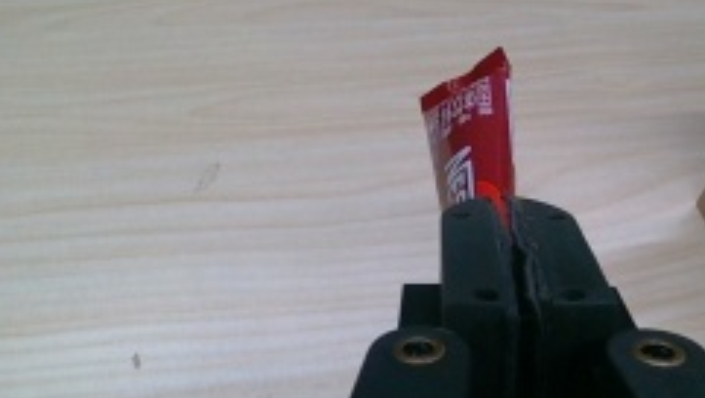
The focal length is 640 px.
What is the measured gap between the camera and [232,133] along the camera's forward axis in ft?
0.940

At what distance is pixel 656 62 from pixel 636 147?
6.8 centimetres

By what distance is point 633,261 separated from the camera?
236mm

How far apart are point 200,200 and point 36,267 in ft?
0.199

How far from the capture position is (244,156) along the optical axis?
10.91 inches

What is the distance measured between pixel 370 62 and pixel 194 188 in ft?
0.347

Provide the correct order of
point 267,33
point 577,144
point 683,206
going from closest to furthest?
point 683,206
point 577,144
point 267,33

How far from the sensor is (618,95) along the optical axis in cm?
29.7

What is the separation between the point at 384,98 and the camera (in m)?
0.299

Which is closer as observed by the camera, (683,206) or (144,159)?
(683,206)

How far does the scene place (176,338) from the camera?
225 mm

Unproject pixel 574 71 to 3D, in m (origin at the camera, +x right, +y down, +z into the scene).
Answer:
(0.111, -0.064, 0.308)

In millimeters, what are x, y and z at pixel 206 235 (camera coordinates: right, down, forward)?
(-54, 14, 252)

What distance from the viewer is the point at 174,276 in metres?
0.241

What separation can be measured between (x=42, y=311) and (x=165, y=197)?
0.195 ft

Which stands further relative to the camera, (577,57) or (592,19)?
(592,19)

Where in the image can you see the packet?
[475,141]

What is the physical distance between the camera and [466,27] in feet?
1.088
